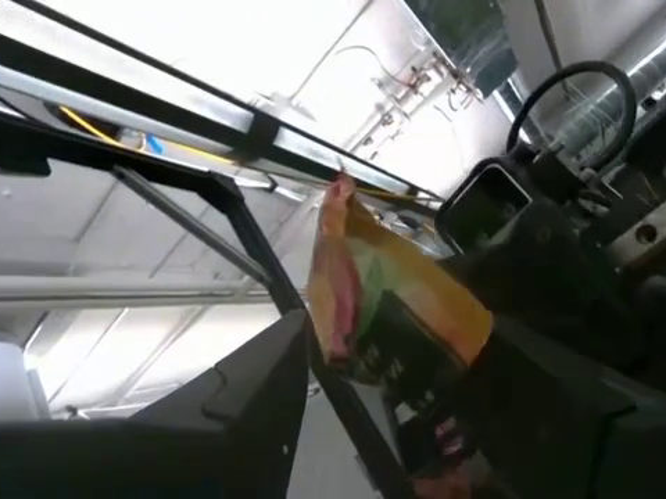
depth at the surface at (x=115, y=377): 12.4 feet
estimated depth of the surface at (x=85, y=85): 3.4 feet
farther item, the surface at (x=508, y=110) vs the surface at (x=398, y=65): The surface at (x=508, y=110)
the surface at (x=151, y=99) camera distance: 3.9 feet
